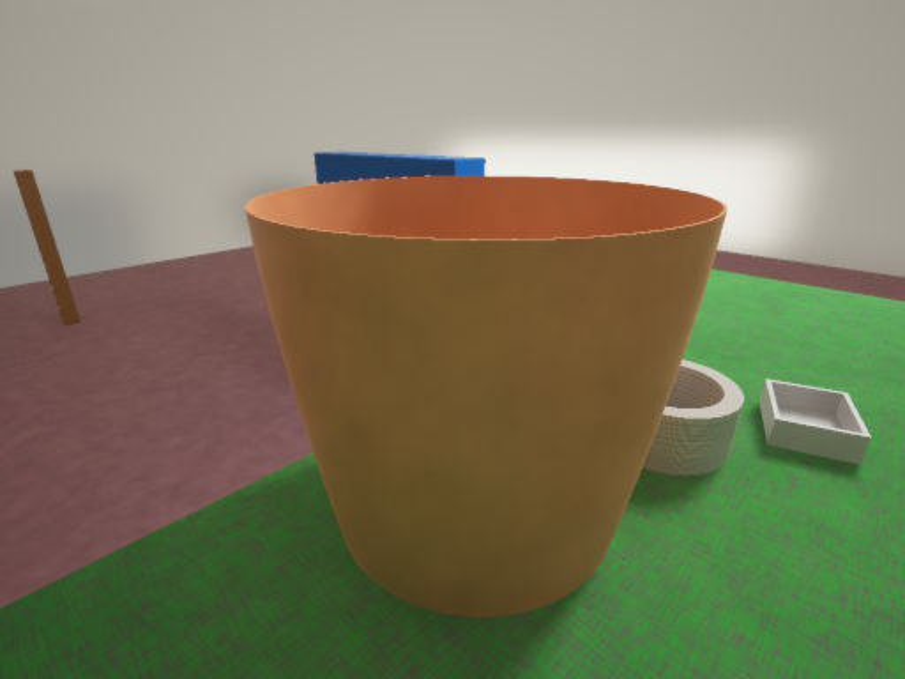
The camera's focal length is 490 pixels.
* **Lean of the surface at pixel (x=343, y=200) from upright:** 3 degrees
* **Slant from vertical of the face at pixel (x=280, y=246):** 4 degrees
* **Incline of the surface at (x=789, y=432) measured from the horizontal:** 89 degrees
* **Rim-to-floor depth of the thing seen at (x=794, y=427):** 20 mm
